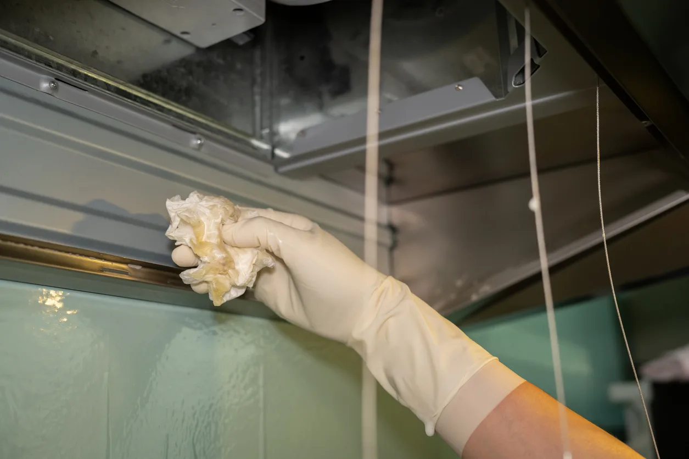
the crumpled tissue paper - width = 88mm
